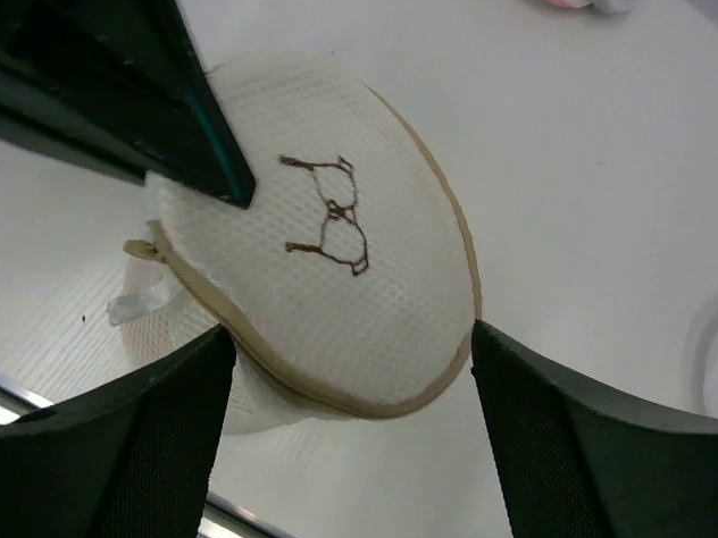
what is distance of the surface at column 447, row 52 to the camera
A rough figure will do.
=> about 16 in
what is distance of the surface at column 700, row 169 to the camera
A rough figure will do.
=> about 19 in
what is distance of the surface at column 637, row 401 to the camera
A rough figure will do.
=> about 3 in
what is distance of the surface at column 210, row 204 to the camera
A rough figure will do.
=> about 6 in
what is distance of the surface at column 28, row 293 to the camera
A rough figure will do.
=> about 11 in
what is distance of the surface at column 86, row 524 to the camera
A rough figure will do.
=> about 3 in
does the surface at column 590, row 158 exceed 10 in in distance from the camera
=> yes
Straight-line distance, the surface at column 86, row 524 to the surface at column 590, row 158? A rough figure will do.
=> about 19 in
